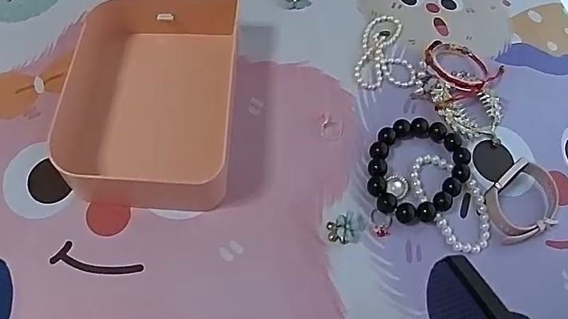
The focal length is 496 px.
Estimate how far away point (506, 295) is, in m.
0.298
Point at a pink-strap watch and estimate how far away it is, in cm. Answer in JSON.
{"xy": [525, 194], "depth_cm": 34.1}
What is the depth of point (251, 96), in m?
0.411
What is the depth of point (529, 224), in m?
0.326
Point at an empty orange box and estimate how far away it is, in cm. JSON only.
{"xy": [148, 102], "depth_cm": 41.1}
